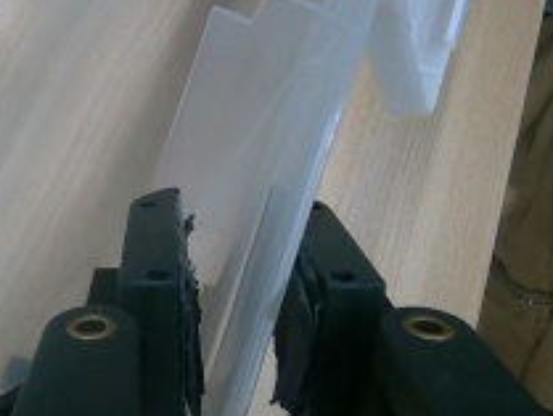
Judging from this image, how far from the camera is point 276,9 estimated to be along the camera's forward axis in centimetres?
8.4

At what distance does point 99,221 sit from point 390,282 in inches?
3.85

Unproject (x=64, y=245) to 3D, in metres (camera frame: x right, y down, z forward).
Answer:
(-0.064, 0.011, 0.166)

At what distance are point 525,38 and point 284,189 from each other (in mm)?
208

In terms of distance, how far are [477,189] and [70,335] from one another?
0.185 meters

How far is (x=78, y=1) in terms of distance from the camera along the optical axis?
193 millimetres

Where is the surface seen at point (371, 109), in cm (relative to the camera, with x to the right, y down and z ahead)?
(3.3, -3.5, 21.8)

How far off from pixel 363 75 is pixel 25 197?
128 millimetres

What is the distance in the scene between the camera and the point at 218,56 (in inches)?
3.67

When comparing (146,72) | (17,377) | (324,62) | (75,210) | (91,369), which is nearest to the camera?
(91,369)

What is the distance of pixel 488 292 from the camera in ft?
0.804

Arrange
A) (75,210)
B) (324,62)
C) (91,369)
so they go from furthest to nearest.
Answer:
(75,210) > (324,62) > (91,369)

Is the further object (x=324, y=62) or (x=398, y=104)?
(x=398, y=104)

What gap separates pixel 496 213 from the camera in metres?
0.221

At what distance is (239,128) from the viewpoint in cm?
9.7

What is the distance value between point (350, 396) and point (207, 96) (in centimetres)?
5.4

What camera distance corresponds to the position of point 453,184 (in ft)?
0.718

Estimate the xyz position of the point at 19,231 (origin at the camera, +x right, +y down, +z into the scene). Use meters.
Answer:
(-0.077, 0.007, 0.163)

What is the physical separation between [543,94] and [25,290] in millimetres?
245

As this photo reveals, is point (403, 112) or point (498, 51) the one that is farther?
point (498, 51)

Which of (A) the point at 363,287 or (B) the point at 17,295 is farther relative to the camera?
(B) the point at 17,295

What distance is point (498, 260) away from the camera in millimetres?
255

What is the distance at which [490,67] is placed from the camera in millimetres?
242
